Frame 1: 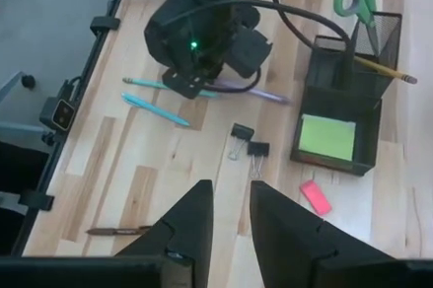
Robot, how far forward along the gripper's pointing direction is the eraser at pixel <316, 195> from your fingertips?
about 30.0cm
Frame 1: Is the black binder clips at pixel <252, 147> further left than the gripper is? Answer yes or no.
no
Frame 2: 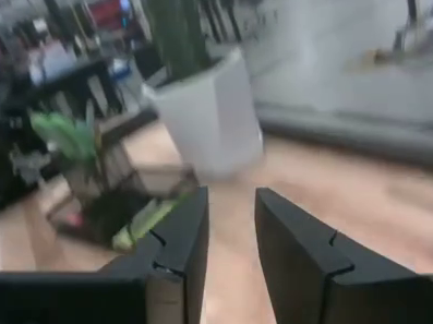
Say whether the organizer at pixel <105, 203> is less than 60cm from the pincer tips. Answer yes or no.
yes
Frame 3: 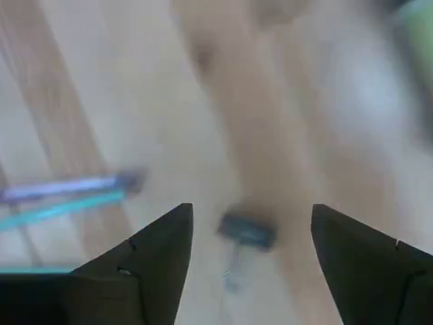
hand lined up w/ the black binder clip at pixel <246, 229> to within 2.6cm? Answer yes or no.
no
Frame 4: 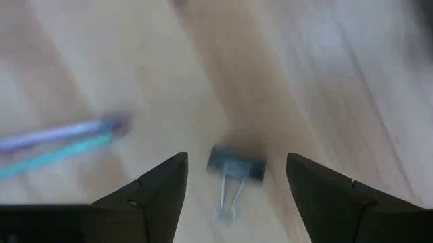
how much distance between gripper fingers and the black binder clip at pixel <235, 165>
about 2.8cm
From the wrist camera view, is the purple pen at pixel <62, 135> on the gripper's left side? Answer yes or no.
yes
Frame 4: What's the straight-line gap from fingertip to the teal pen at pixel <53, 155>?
about 15.0cm
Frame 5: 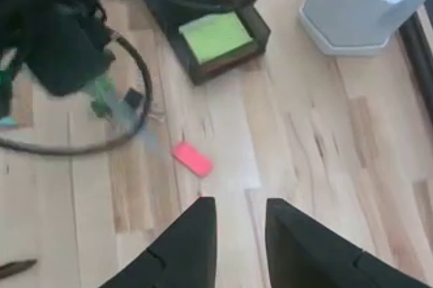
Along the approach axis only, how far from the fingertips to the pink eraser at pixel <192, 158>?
about 37.2cm
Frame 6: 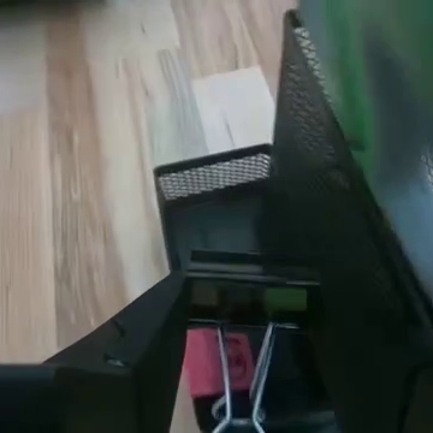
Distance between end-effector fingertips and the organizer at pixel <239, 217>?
about 8.8cm
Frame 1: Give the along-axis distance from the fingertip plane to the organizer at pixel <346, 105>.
about 35.9cm
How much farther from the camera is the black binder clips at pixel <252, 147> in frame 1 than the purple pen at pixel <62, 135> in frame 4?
33.2cm
